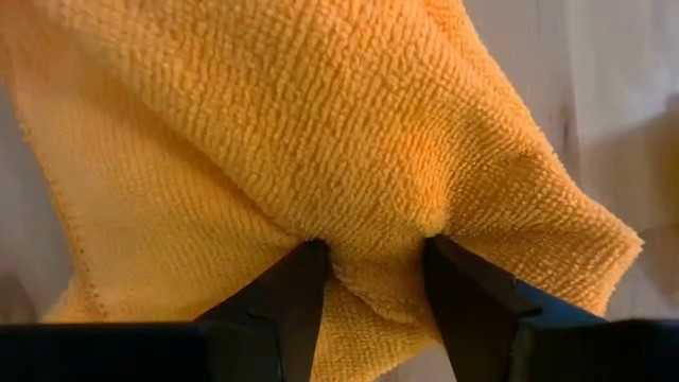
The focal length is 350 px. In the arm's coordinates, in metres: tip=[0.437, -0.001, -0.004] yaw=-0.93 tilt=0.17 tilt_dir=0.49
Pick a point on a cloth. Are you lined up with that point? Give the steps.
Cloth: pixel (370, 255)
Where the gripper would land: (379, 250)
Gap right in the image ≈ -0.004 m
Gap up in the image ≈ 0.002 m
Image right, in the arm's axes = (cos(yaw), sin(yaw)) = (cos(-0.93), sin(-0.93)) = (0.598, -0.802)
Image up, in the arm's axes = (-sin(yaw), cos(yaw)) = (0.802, 0.598)
Move = gap right * image right + gap up * image up = -0.004 * (0.598, -0.802) + 0.002 * (0.802, 0.598) = (-0.001, 0.004) m
Target = tip + move = (0.437, -0.001) + (-0.001, 0.004) = (0.436, 0.003) m
Length of the move = sqrt((-0.001)^2 + 0.004^2) = 0.004 m
Lined up (within 0.02 m)? 0.004 < 0.02, so yes
